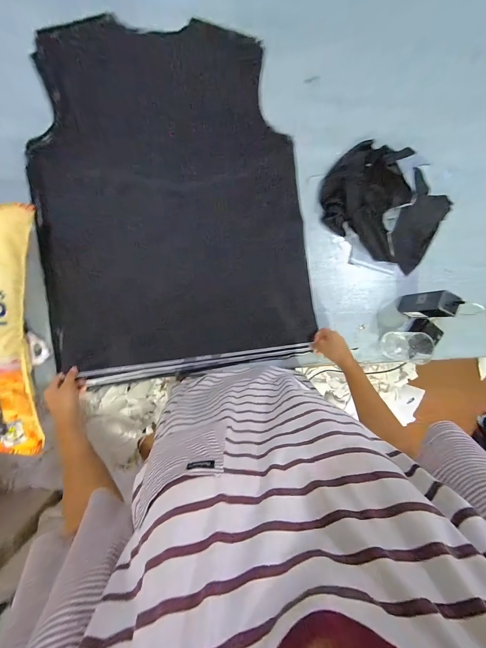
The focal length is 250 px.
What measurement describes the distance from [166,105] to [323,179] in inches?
16.80

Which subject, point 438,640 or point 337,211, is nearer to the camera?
point 438,640

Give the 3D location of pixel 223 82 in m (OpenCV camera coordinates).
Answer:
(-0.048, -0.604, 0.629)

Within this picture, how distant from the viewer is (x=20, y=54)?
2.218 feet

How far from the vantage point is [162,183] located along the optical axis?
638 millimetres

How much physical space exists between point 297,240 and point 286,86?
38.4 centimetres

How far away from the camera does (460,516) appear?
0.599ft

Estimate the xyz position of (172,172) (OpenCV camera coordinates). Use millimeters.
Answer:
(-181, -386, 643)

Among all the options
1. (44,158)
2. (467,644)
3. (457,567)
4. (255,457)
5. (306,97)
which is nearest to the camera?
(467,644)

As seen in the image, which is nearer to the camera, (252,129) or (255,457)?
(255,457)

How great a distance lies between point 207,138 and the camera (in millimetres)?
649

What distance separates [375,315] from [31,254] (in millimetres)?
852

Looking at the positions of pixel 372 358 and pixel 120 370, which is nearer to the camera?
pixel 120 370

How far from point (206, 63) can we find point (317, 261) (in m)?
0.556

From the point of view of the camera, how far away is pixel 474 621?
13.0cm

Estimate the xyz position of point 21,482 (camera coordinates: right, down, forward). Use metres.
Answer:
(-1.023, 0.734, 1.164)

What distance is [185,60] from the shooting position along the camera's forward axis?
607 mm

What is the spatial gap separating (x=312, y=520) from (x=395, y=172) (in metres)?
0.750

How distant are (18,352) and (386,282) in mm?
881

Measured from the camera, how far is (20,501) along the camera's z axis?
3.875ft

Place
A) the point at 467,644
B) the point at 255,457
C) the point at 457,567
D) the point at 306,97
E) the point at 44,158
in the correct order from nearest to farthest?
1. the point at 467,644
2. the point at 457,567
3. the point at 255,457
4. the point at 44,158
5. the point at 306,97

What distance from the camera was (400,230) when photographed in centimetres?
67.7

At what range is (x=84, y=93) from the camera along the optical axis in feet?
1.860
